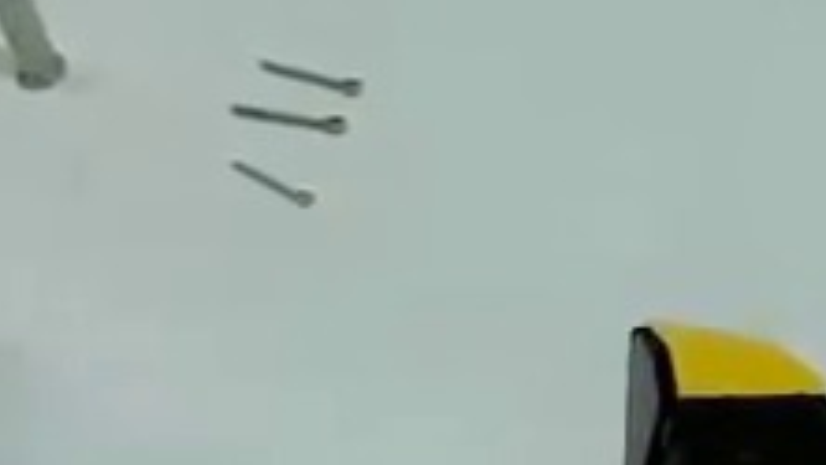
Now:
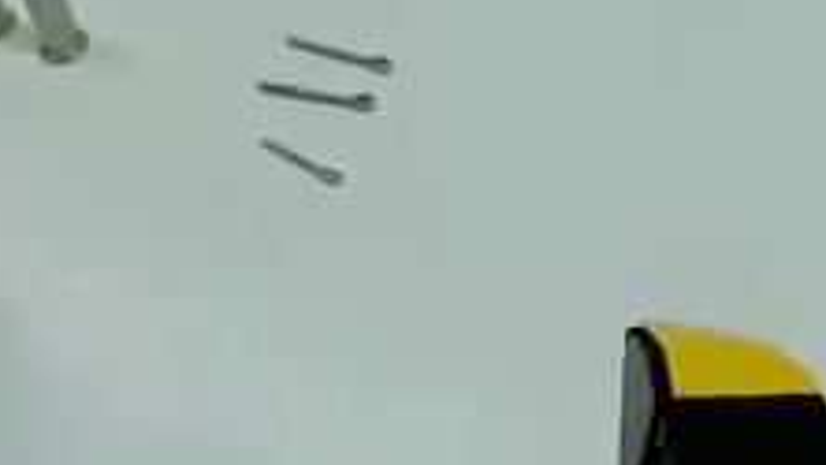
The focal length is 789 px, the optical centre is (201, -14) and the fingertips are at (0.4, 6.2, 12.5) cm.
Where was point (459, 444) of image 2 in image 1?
[439, 458]
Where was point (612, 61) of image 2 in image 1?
[585, 78]
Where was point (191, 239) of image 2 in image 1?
[167, 260]
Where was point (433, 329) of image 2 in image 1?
[408, 345]
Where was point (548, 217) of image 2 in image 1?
[523, 234]
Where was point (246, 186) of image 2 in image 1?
[222, 208]
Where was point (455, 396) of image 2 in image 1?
[433, 411]
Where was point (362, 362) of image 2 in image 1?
[338, 379]
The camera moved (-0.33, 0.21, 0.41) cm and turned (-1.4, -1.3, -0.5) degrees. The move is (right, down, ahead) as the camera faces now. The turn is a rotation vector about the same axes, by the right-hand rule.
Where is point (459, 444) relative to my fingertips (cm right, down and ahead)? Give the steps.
In image 1: (439, 458)
Lens distortion: too large to triangulate
Estimated depth ≈ 19.6 cm
Right of the camera ≈ 7.6 cm
Down from the camera ≈ 13.6 cm
Offset = (right, down, depth) - fingertips = (7.6, 13.6, 19.6) - (0.4, 6.2, 12.5) = (7.2, 7.4, 7.1) cm
Between the fingers? no
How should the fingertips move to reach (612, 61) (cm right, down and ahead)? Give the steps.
In image 1: (585, 78)
Lens distortion: too large to triangulate
Estimated depth ≈ 30.7 cm
Right of the camera ≈ 17.7 cm
Down from the camera ≈ 3.2 cm
Offset = (right, down, depth) - fingertips = (17.7, 3.2, 30.7) - (0.4, 6.2, 12.5) = (17.3, -3.0, 18.2) cm
Between the fingers? no
